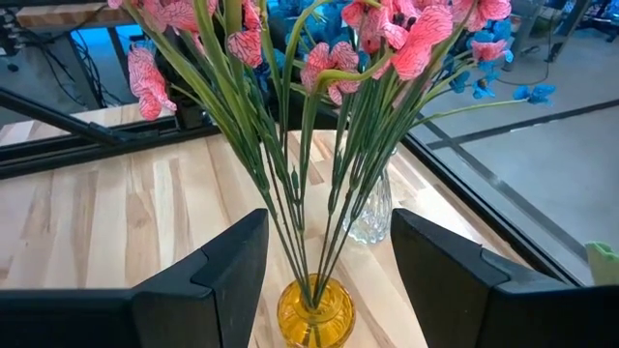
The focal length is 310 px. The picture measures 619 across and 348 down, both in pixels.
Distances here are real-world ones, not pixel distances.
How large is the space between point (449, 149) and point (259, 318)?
74.90 inches

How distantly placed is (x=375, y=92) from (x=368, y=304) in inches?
10.81

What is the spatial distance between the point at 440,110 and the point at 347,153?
92.19 inches

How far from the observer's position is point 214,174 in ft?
1.768

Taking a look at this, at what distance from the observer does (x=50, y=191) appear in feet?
1.646

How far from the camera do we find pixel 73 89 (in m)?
1.572

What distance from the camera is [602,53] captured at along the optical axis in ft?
10.332

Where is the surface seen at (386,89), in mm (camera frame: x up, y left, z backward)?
(51, -49, -196)

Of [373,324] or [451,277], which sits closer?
[451,277]

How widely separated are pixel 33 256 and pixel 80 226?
0.203 feet

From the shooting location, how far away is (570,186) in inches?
68.30

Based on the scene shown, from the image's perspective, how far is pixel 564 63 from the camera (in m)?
2.980

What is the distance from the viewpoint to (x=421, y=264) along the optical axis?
0.086 m

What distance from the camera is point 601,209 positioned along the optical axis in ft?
5.275

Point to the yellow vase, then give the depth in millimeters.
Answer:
(316,313), 274 millimeters

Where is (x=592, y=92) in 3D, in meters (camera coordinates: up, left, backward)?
(0.642, -2.339, -2.553)

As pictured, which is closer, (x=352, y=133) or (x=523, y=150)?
(x=352, y=133)

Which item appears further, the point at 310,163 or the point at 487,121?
the point at 487,121
